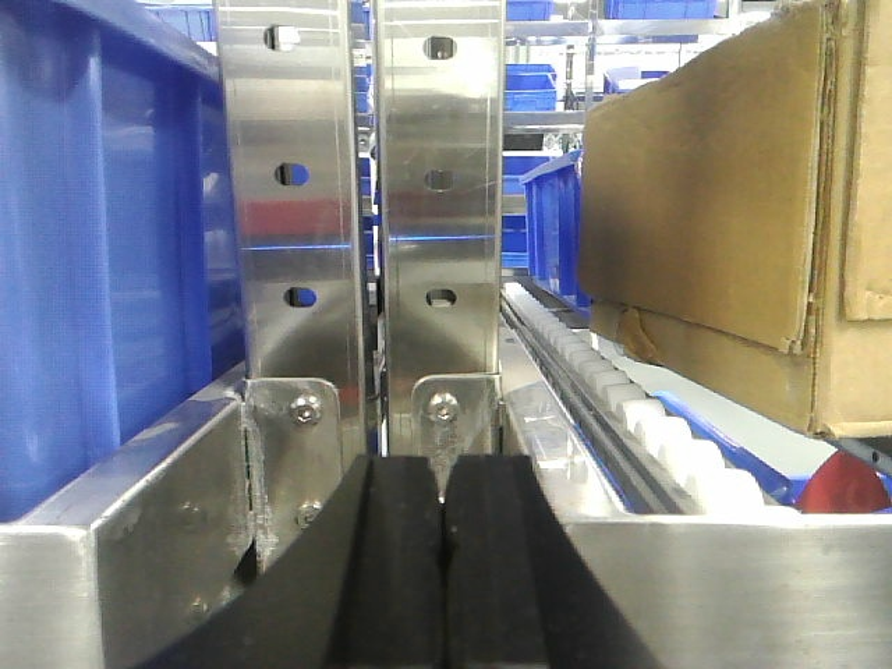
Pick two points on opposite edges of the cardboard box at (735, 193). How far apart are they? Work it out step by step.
Physical span ≈ 19.0 cm
Endpoints: (735, 36), (735, 400)
Span in the image = 400 − 36 = 364 px
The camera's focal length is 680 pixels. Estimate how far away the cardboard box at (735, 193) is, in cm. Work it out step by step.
Depth = focal length × physical span / span in the image = 680 × 19.0 / 364 = 35.5 cm
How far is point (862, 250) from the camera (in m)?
0.28
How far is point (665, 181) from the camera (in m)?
0.45
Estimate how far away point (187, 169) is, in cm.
30.7
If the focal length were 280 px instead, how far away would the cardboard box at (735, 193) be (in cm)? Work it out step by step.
Depth = focal length × physical span / span in the image = 280 × 19.0 / 364 = 14.6 cm
